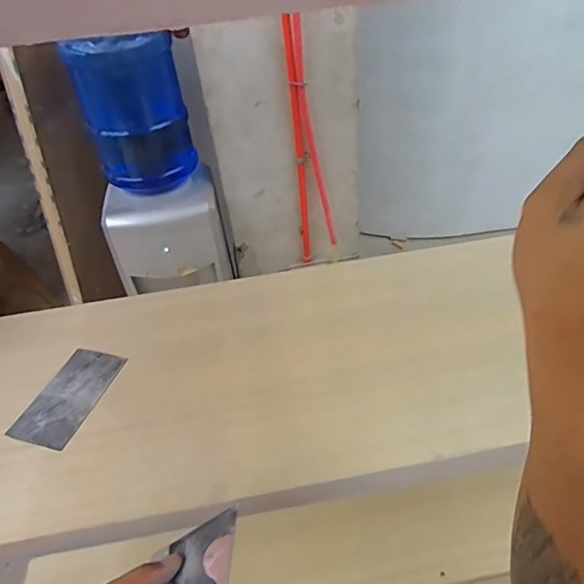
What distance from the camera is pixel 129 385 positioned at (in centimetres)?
59.9

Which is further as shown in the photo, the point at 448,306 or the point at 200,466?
the point at 448,306

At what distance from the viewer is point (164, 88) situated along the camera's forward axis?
1183mm

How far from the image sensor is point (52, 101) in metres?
1.308

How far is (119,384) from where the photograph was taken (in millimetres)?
603

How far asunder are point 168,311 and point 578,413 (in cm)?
57.2

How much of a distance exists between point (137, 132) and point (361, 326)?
822 millimetres

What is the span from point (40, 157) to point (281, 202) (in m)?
0.664

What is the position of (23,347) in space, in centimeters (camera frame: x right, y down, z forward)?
(-37.0, 7.8, 66.5)

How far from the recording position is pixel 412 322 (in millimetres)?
642

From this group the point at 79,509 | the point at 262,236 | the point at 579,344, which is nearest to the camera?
the point at 579,344

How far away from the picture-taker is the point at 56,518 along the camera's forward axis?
47.4 cm

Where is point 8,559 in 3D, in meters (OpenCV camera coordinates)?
(-0.888, 0.838, 1.483)

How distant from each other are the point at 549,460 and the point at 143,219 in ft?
4.018

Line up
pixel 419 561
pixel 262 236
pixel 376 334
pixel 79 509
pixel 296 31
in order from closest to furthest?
pixel 79 509 < pixel 376 334 < pixel 419 561 < pixel 296 31 < pixel 262 236

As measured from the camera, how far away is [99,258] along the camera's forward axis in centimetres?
163.6

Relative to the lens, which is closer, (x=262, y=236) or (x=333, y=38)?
(x=333, y=38)

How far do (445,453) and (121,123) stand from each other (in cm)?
109.7

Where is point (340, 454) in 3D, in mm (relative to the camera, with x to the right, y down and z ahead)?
(53, 177, 511)

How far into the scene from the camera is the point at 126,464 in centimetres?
51.3

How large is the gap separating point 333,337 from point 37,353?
0.400 metres

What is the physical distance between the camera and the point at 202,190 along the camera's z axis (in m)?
1.373

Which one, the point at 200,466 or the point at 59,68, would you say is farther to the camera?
the point at 59,68
